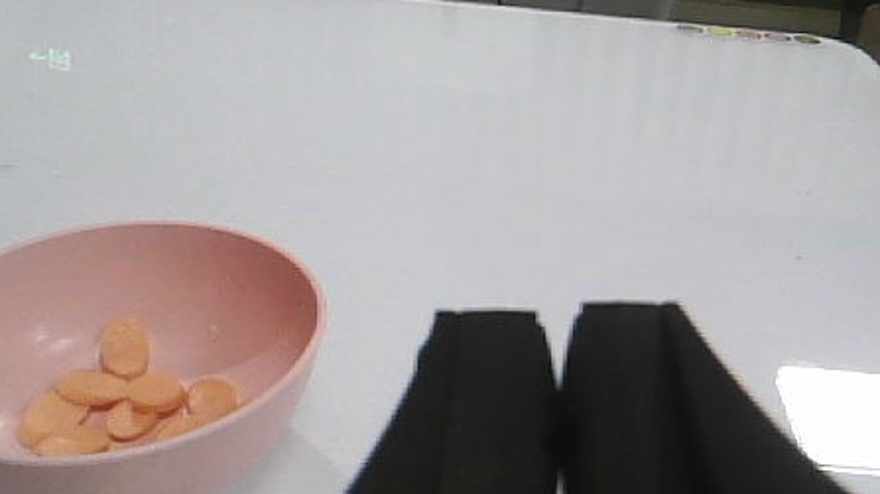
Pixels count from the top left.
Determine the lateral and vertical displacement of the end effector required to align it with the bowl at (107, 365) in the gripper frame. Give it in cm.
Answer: It's 17.0 cm left and 15.2 cm down.
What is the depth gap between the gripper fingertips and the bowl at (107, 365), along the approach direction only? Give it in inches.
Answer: Around 8.7 in forward.
